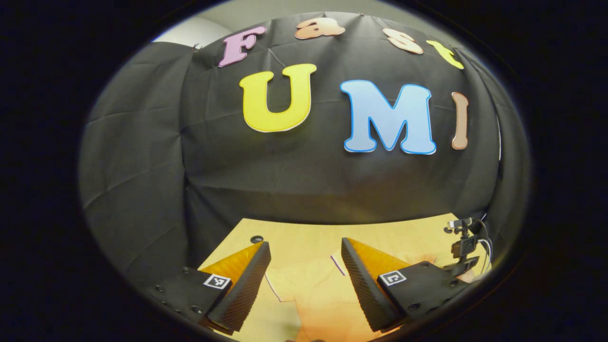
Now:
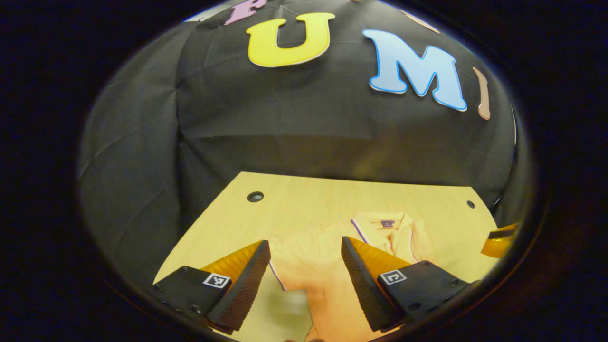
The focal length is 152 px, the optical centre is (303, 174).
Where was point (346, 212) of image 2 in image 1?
[329, 250]
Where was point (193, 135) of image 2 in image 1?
[199, 183]
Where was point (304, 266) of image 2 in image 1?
[295, 289]
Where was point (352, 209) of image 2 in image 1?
[333, 247]
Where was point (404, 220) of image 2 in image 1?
hidden
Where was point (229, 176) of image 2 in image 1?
[233, 221]
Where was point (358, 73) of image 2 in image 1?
[336, 133]
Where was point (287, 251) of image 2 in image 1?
[282, 277]
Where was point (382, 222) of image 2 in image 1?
hidden
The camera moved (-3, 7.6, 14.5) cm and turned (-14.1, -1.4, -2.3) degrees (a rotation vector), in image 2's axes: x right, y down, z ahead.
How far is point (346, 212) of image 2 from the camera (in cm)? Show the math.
Match in image 1: (329, 250)
Lens distortion: too large to triangulate
Depth ≈ 42.1 cm
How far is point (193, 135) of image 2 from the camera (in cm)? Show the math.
Match in image 1: (199, 183)
Lens distortion: too large to triangulate
Depth ≈ 59.5 cm
